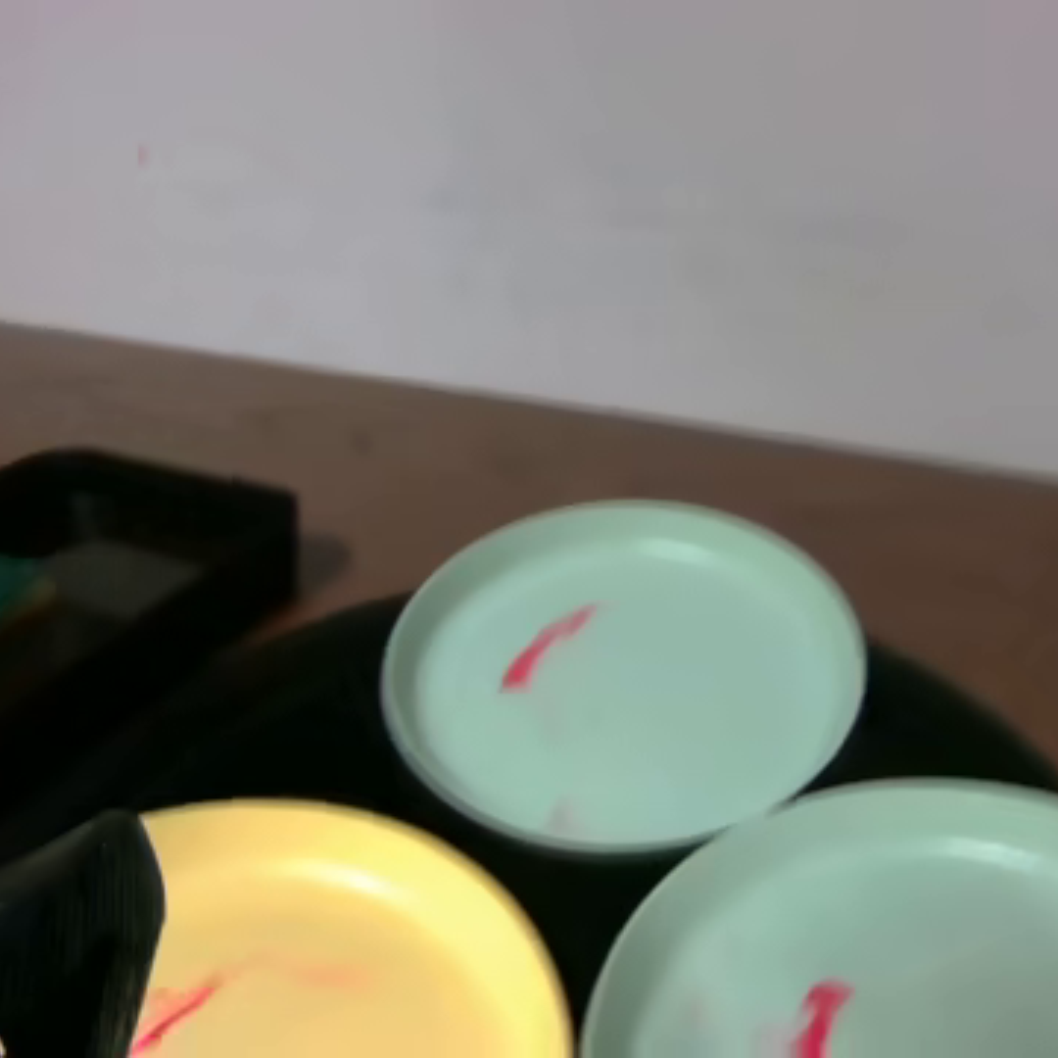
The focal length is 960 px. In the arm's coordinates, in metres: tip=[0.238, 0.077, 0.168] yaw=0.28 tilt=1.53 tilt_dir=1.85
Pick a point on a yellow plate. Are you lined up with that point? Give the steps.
Yellow plate: pixel (351, 944)
Spot straight below the gripper: below the picture
Gap right in the picture ≈ -0.078 m
Gap up in the picture ≈ 0.126 m
Picture right, in the arm's axes = (cos(yaw), sin(yaw)) = (cos(0.28), sin(0.28)) = (0.961, 0.276)
Picture up, in the arm's axes = (-sin(yaw), cos(yaw)) = (-0.276, 0.961)
Move = gap right × picture right + gap up × picture up = -0.078 × (0.961, 0.276) + 0.126 × (-0.276, 0.961) = (-0.110, 0.100) m
Target = tip + move = (0.238, 0.077) + (-0.110, 0.100) = (0.128, 0.177) m
Distance to move = √((-0.110)² + 0.100²) = 0.149 m
Lined up (within 0.02 m)? 0.149 ≥ 0.02, so no
